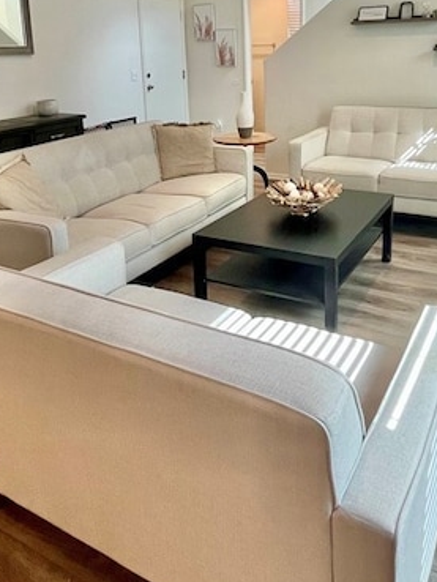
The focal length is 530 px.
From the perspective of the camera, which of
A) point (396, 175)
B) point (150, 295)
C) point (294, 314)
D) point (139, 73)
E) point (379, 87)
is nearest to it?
point (150, 295)

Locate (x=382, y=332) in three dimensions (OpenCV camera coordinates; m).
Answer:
(0.79, 0.15, 2.66)

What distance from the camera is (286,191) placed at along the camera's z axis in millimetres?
2814

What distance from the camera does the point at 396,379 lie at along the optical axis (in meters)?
1.32

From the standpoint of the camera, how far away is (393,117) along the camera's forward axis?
4.30 metres

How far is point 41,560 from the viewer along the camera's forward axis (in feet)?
5.72

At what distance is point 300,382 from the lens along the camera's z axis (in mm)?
967

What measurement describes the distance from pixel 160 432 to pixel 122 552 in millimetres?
450

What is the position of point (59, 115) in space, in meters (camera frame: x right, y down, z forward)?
(-1.45, -1.61, 4.57)

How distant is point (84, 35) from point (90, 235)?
10.3 ft

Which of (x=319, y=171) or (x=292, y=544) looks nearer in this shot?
(x=292, y=544)

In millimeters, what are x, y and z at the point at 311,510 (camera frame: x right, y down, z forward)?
(158, 344, 1010)

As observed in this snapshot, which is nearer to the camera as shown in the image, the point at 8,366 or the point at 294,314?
the point at 8,366

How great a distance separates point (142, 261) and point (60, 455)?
1626mm

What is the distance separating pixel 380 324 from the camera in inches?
108

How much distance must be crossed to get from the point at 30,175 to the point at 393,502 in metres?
2.43

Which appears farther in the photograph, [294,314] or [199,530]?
[294,314]

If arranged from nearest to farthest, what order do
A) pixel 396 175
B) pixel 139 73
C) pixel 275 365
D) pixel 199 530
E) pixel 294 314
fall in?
1. pixel 275 365
2. pixel 199 530
3. pixel 294 314
4. pixel 396 175
5. pixel 139 73

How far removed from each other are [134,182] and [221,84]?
124 inches

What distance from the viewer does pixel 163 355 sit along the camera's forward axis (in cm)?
105

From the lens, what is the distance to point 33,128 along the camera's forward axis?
4180 millimetres

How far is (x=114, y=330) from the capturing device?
44.6 inches

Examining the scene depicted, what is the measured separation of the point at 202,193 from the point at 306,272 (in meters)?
0.93
